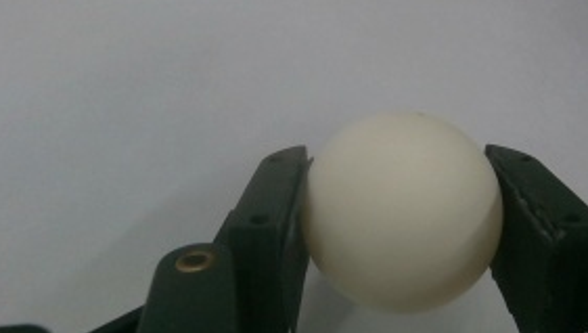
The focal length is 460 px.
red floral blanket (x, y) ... can't see any red floral blanket
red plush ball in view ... N
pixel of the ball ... 400,210
